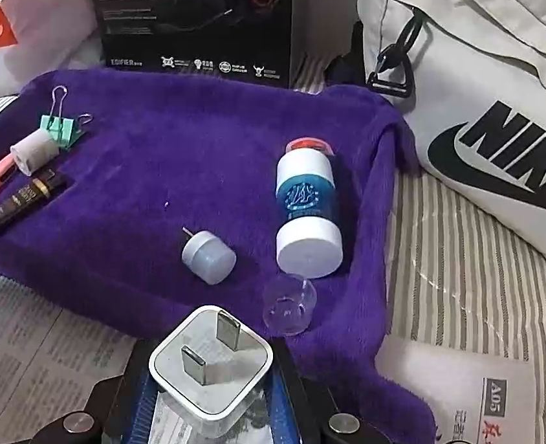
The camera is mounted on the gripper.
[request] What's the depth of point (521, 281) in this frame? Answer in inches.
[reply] about 9.3 inches
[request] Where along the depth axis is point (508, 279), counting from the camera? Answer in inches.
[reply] about 9.3 inches
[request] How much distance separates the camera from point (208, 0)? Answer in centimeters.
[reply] about 32.8 centimeters
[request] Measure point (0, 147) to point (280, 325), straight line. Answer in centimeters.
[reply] about 28.4 centimeters
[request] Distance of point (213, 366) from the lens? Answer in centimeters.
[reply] about 10.1 centimeters
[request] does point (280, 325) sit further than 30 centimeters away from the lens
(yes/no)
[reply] no
